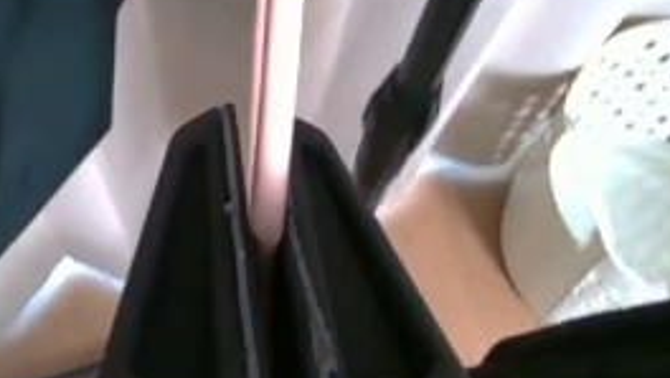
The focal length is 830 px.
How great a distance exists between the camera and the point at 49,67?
443 millimetres

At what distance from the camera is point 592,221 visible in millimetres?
959

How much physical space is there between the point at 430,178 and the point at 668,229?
35.1 cm

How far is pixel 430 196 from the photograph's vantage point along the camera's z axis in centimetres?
134.3

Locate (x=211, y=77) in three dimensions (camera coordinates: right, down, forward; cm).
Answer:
(-12.2, -11.1, 80.9)

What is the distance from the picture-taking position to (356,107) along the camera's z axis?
1026 millimetres

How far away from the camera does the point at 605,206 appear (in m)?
1.336

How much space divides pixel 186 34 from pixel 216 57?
0.119 ft

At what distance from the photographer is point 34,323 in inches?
46.12

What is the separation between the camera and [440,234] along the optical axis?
51.87 inches

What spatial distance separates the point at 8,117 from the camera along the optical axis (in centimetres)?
42.6

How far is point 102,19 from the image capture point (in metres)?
0.471

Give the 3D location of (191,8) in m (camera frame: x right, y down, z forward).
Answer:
(-0.127, -0.160, 0.722)

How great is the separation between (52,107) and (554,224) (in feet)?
2.403

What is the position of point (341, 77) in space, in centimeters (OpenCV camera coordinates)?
(0.4, -13.2, 99.1)
